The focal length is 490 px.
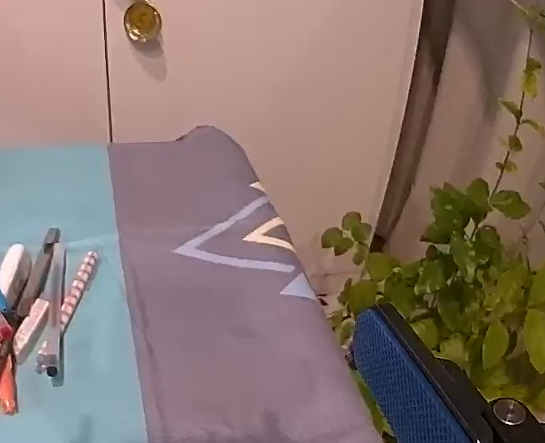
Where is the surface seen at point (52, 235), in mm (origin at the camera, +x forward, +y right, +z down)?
(423, -203, 16)

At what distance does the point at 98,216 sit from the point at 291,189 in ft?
1.700

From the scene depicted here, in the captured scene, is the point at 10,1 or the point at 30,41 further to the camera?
the point at 30,41

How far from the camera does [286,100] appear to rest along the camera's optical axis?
82.1 centimetres

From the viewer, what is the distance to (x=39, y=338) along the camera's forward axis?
1.111ft

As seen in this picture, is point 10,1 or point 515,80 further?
point 515,80

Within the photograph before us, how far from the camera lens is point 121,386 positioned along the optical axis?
0.318m

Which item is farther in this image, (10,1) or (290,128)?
(290,128)

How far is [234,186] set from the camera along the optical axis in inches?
20.97

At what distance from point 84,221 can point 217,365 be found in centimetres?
20.9

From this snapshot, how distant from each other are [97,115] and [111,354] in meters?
0.513

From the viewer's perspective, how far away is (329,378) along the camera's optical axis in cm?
35.0

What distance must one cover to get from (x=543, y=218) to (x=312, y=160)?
0.436 metres

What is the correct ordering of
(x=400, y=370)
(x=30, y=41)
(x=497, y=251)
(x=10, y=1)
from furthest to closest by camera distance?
(x=30, y=41), (x=10, y=1), (x=497, y=251), (x=400, y=370)

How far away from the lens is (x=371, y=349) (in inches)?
4.34

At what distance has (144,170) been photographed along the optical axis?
0.540 m

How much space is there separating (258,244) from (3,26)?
1.678 ft

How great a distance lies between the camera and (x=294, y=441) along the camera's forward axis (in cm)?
30.5

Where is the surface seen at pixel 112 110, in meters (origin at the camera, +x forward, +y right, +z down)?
(0.744, -0.255, -0.178)

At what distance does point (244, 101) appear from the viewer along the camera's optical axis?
2.620ft

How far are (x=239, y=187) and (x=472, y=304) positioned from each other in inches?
13.21

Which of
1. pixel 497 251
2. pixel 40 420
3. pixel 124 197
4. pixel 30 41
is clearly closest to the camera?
pixel 40 420

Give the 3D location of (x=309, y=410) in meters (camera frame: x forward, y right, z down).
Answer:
(0.326, 0.031, 0.131)
